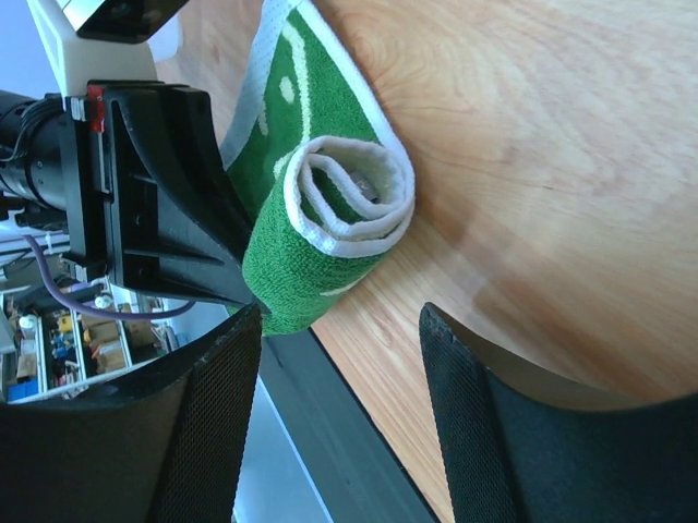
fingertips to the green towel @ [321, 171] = 5.1 cm
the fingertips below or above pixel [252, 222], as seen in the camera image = below
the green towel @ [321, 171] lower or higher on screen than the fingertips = higher
